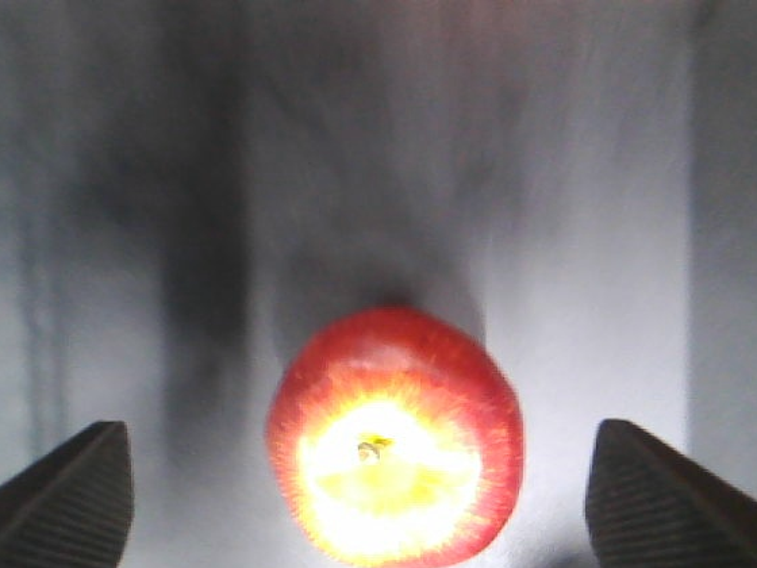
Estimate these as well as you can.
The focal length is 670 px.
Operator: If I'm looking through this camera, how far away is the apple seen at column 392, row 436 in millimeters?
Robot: 169mm
